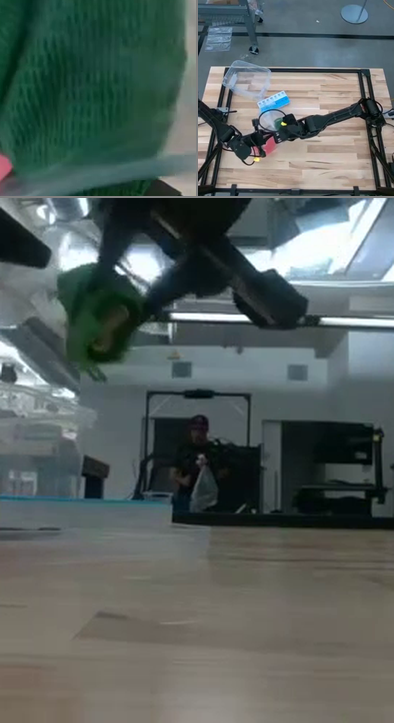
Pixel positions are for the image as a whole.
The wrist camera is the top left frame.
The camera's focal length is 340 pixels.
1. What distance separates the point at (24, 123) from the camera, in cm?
7.0 cm
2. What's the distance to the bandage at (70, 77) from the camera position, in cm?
6.8 cm
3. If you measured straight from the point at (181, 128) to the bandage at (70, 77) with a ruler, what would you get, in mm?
167 mm
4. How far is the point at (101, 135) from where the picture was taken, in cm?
7.0 cm
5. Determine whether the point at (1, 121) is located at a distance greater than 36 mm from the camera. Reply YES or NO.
YES
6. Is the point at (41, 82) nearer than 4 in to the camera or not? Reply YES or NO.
YES
